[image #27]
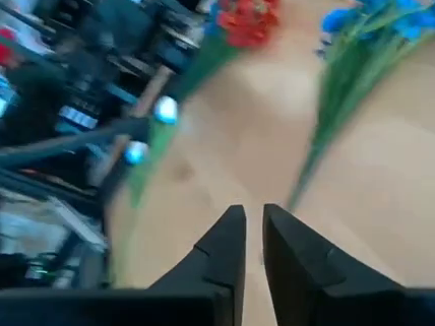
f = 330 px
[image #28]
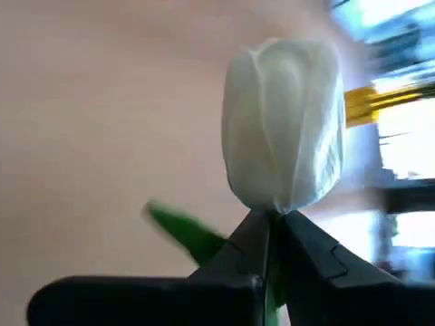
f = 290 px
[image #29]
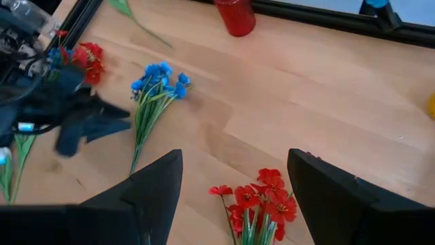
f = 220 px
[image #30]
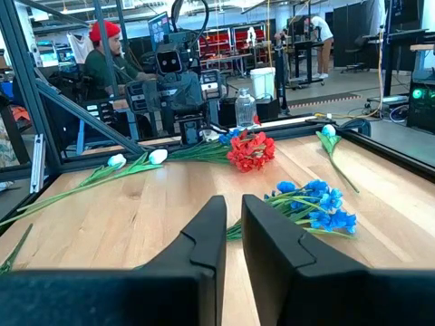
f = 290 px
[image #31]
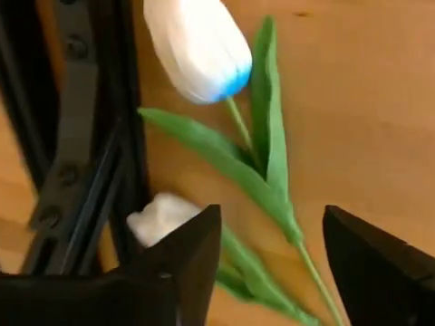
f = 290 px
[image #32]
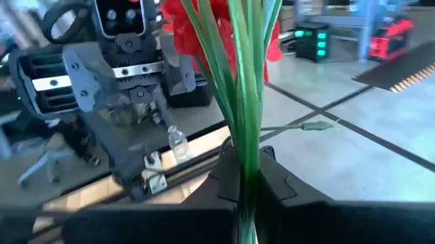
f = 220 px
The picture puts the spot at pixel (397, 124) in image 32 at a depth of 1877 mm.
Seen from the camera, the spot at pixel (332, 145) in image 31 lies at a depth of 143 mm.
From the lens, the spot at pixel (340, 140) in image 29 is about 324 mm away.
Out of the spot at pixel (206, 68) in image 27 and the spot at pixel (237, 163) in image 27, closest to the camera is the spot at pixel (237, 163) in image 27.
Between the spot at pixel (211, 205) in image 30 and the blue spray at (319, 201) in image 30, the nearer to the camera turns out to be the spot at pixel (211, 205) in image 30.
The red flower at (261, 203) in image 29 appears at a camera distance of 325 mm.
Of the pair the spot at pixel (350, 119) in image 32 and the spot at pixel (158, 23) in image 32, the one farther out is the spot at pixel (350, 119) in image 32.
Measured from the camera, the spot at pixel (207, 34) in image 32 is 90 mm away.
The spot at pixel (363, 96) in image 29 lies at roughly 329 mm from the camera.
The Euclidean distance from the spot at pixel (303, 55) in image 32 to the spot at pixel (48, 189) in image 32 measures 3844 mm.
